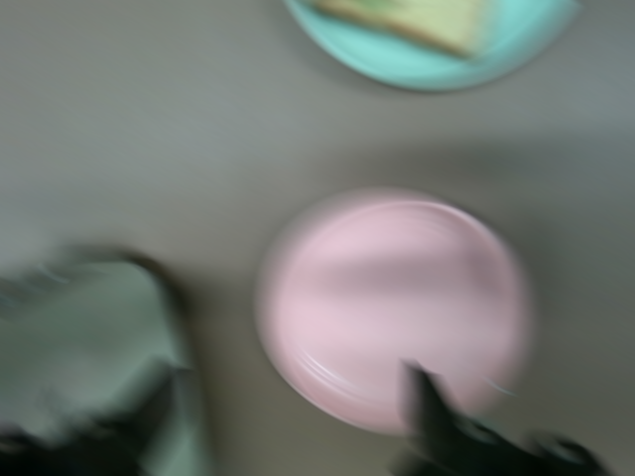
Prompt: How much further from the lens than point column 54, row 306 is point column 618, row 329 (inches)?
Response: About 3.3 inches.

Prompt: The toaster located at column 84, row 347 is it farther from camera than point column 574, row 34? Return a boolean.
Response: False

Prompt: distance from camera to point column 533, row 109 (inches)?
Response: About 10.8 inches.

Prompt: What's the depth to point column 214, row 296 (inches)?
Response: About 13.1 inches.

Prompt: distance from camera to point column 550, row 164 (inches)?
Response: About 11.1 inches.

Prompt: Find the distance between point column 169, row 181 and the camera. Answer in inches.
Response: About 12.2 inches.

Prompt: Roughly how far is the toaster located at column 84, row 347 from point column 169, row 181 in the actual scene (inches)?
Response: About 5.5 inches.

